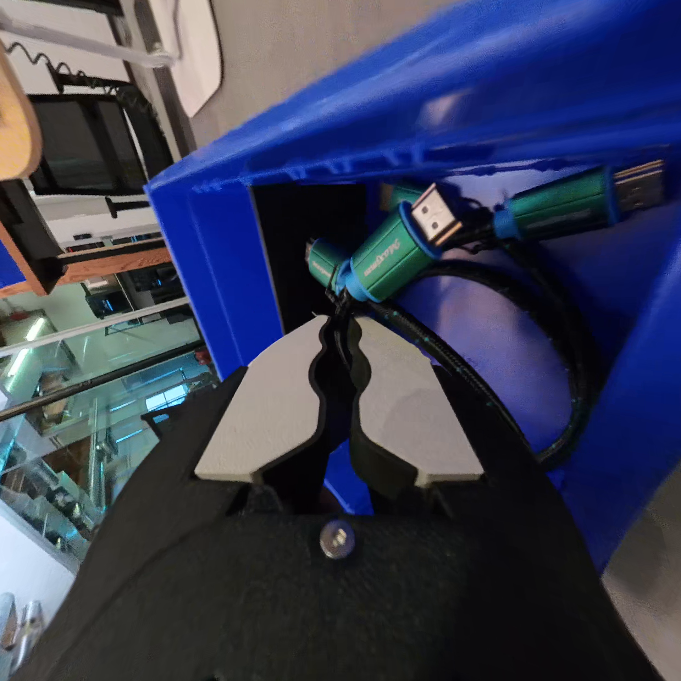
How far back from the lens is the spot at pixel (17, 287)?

1954 millimeters

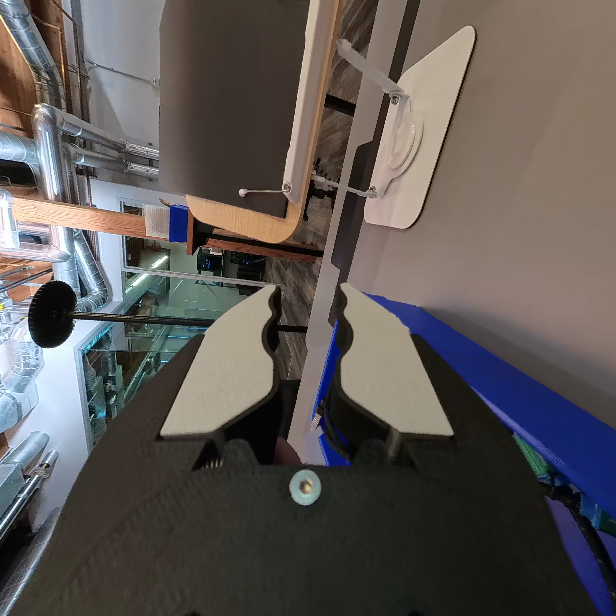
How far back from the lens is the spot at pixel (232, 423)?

64 millimeters

